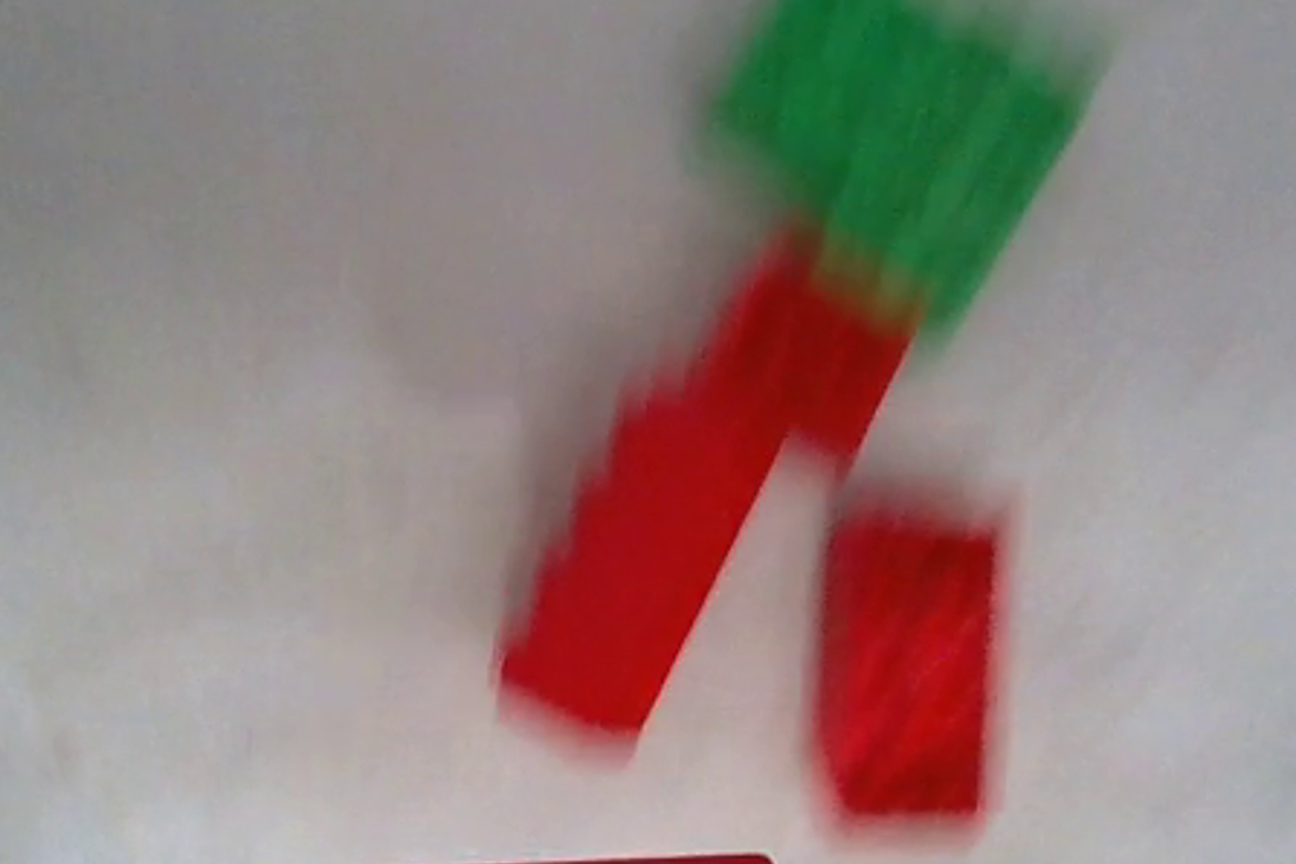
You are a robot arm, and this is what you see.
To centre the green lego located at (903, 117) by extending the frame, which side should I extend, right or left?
Right.

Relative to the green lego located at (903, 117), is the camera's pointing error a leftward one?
Yes.

